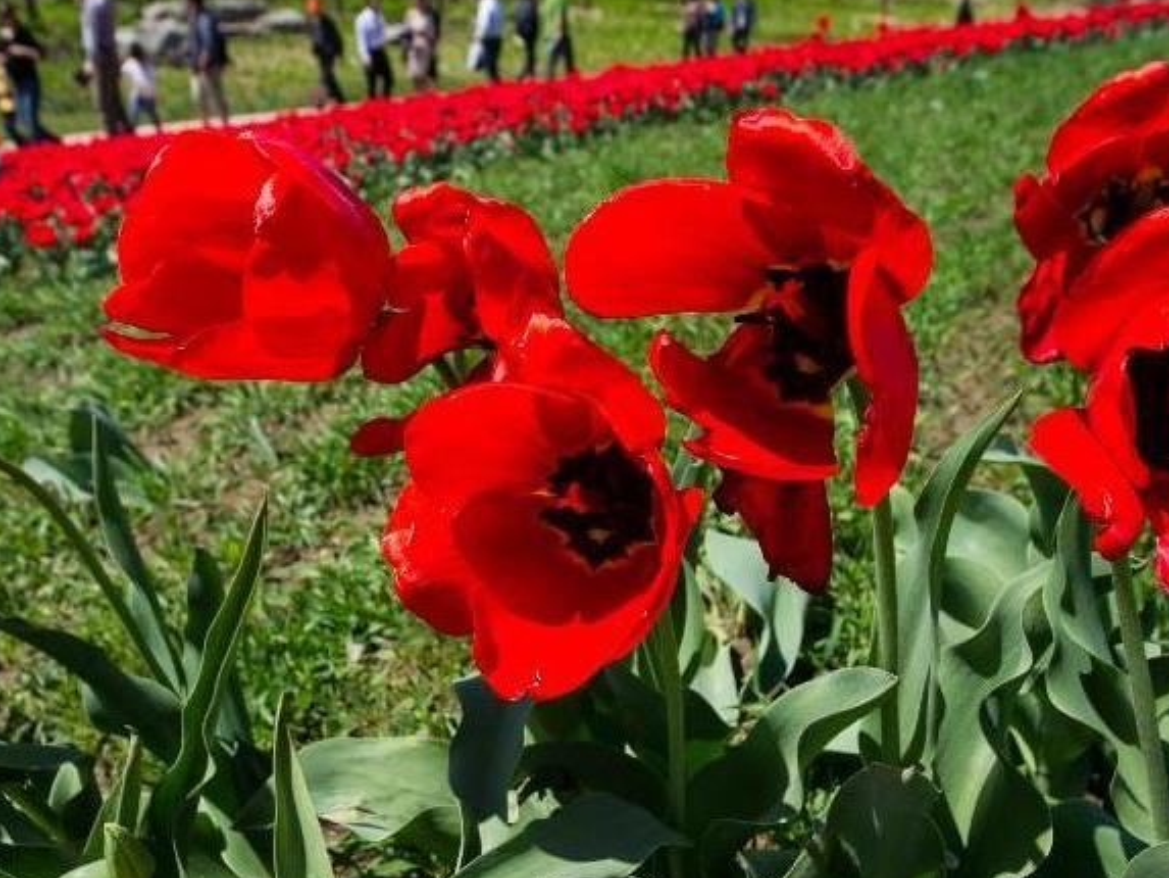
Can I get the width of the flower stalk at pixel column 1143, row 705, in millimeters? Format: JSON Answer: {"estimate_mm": 8}
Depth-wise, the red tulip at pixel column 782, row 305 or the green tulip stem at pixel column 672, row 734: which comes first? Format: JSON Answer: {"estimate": "red tulip"}
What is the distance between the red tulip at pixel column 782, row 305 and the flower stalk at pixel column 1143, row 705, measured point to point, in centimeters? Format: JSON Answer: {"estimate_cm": 17.2}
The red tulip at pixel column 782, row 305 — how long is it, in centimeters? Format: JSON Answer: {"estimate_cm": 11.3}
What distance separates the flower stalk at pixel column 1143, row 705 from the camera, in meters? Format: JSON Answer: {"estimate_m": 0.414}
